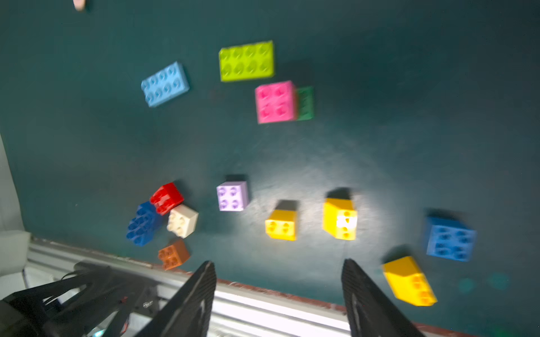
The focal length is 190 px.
With pixel rows counted downward from the top edge, which has the larger row number, the yellow brick at pixel (246, 62) or the orange brick at pixel (173, 254)?
Answer:
the orange brick
If the image were rotated 180 degrees, which side of the orange brick at pixel (173, 254) would the pink brick at pixel (276, 95) be on, left or right?
Answer:
left
Tallying items from right to left across the image, does the orange brick at pixel (173, 254) get tallied before the pink brick at pixel (276, 95)?
Answer:
no
Tearing strips off a print of this image starting at its bottom, which of the lilac brick at pixel (233, 199) or the pink brick at pixel (276, 95) is torn away first?
Answer:
the lilac brick
Would a rule saying the gripper must be to the left of the lilac brick at pixel (233, 199), in the camera's view, be satisfied?
Answer:
no
